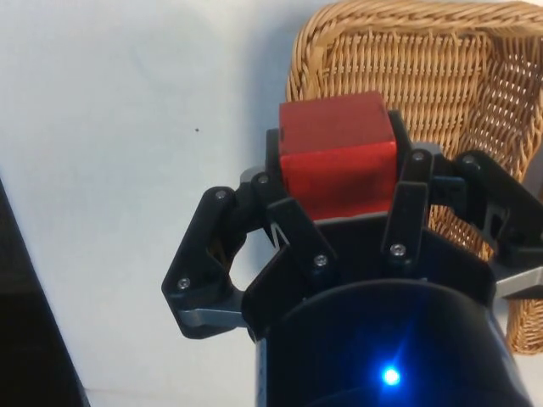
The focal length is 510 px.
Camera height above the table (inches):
15.1
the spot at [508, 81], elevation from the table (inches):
1.0
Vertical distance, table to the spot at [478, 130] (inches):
0.8
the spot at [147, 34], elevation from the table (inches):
0.0
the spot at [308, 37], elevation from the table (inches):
2.4
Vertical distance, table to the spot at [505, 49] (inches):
0.8
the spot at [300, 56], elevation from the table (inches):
2.5
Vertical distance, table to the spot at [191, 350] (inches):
0.0
